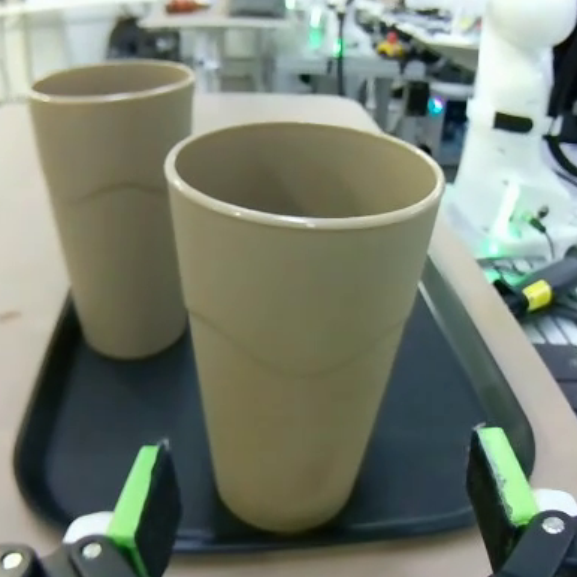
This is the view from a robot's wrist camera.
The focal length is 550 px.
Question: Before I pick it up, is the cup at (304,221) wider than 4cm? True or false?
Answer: true

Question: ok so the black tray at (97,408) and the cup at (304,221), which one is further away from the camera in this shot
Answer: the black tray

